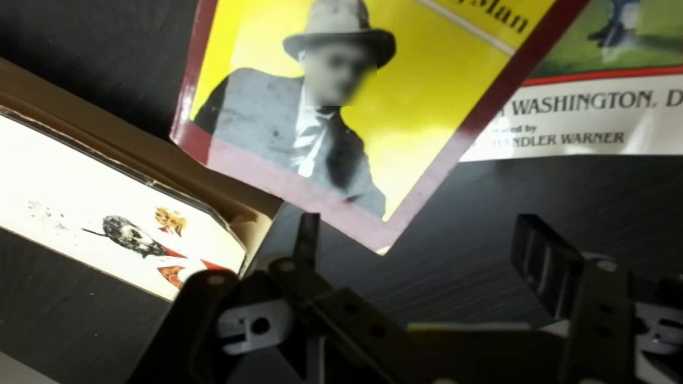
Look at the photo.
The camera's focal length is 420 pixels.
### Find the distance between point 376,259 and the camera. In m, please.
Approximately 0.228 m.

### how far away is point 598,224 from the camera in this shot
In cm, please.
Approximately 19.1 cm.

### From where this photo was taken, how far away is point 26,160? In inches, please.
Approximately 7.7 in.

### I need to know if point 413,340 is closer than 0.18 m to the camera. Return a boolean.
True

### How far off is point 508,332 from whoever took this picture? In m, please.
Approximately 0.095 m.

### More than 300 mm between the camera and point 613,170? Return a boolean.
False

